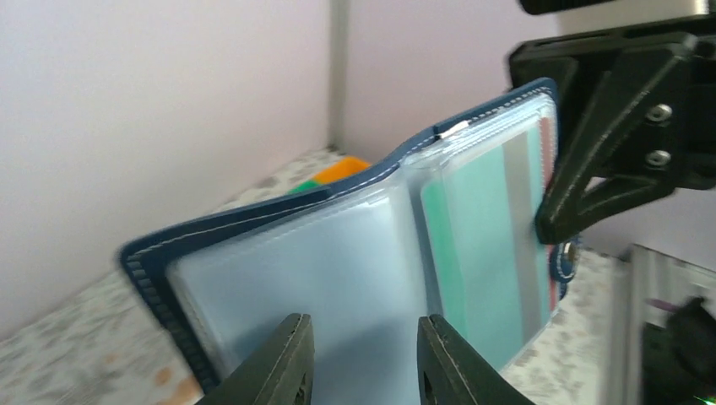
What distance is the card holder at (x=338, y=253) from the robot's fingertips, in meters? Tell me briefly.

The gap between the jaw tips and the card holder at (x=338, y=253) is about 0.022 meters.

